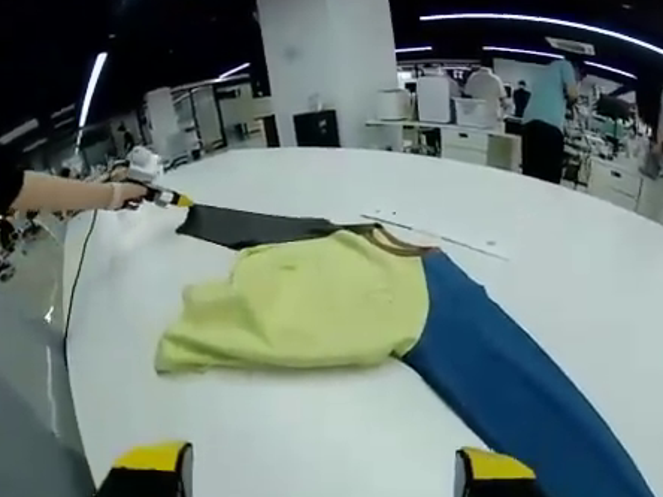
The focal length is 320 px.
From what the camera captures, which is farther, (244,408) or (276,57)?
(276,57)

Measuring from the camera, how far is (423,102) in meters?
2.276

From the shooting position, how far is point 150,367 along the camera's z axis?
0.300 m

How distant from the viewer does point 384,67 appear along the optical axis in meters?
2.938

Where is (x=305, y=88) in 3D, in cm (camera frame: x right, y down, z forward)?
(-23.7, -160.0, 283.4)

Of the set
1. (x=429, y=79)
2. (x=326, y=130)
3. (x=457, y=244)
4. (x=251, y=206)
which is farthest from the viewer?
(x=326, y=130)

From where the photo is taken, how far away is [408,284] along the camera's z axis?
1.270 feet

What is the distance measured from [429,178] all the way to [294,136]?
260.0 centimetres

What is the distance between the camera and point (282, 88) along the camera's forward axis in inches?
118.43

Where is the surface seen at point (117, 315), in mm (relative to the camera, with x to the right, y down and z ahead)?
(-337, 92, 404)

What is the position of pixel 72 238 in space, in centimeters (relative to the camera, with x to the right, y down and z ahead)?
(-98.8, -9.1, 91.4)

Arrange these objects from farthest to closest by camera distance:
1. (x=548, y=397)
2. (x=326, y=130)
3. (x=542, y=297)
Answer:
(x=326, y=130)
(x=542, y=297)
(x=548, y=397)

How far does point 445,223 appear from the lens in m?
0.561

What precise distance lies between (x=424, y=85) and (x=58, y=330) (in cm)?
262.4

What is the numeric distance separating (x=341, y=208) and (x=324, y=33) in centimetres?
261.7

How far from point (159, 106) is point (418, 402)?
19.852ft

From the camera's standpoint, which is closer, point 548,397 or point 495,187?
point 548,397

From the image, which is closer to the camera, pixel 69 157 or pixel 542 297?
pixel 542 297

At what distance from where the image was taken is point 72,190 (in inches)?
17.61

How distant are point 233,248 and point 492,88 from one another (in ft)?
13.406

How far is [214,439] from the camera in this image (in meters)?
0.217

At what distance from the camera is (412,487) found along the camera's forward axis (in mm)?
169

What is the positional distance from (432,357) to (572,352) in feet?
0.544
